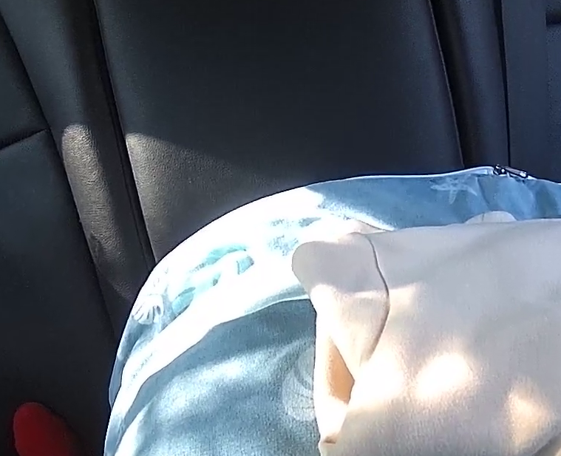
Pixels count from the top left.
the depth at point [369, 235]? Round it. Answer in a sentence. From the lens, point [369, 235] is about 0.26 m away.
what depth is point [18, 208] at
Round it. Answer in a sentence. As far as I can tell, point [18, 208] is 0.47 m from the camera.
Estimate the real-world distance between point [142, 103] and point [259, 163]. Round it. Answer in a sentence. Going straight from point [142, 103] to point [259, 163] covers 0.11 m.
